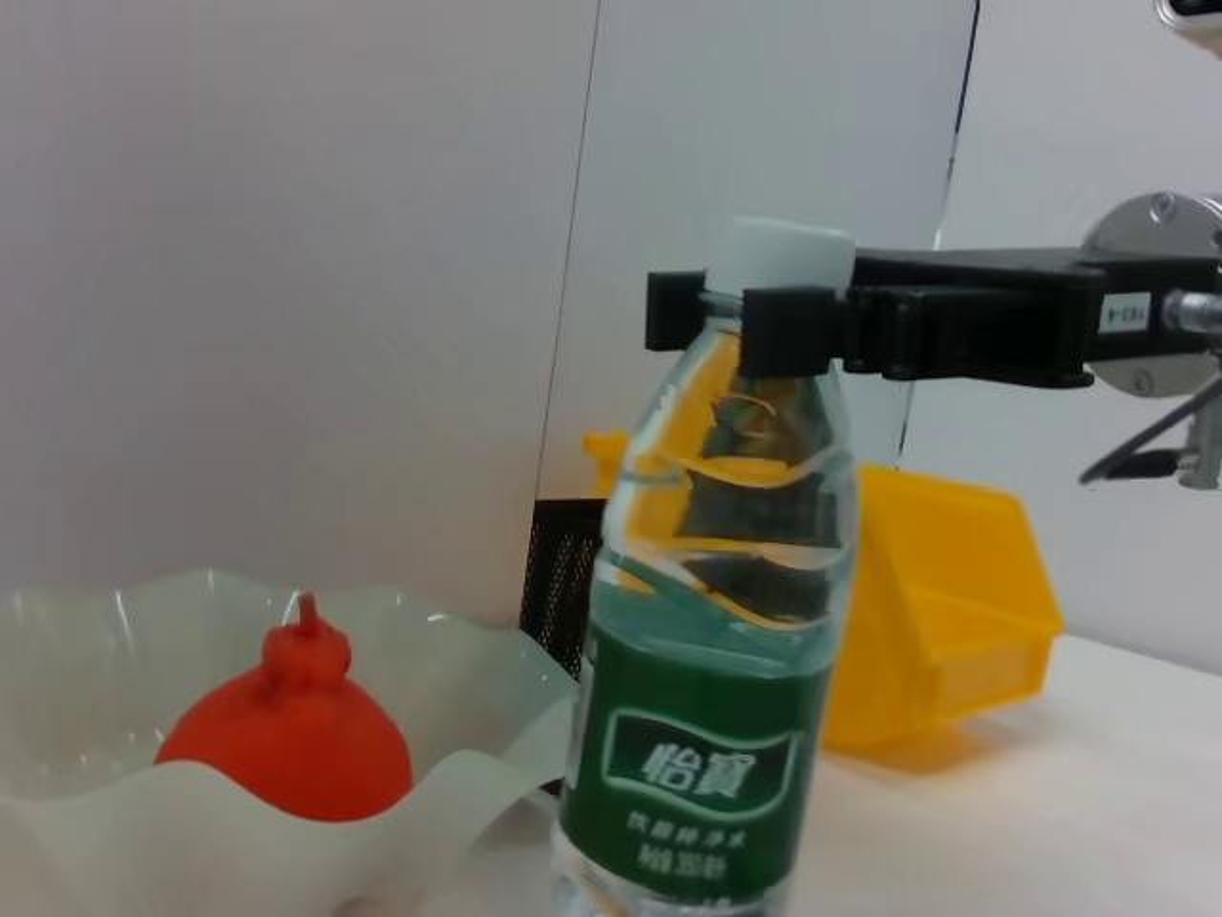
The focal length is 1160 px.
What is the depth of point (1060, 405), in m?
0.874
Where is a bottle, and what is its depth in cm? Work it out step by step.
Position in the image: (722, 572)
Edges: (598, 557), (847, 596)
Span in pixels = sqrt((847 - 598)^2 + (596 - 557)^2) = 252 px
Real span: about 6.0 cm
Distance from the camera = focal length * real span / span in pixels = 1160 * 6.0 / 252 = 27.6 cm
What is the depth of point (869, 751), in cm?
54.1
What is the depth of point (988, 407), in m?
0.909
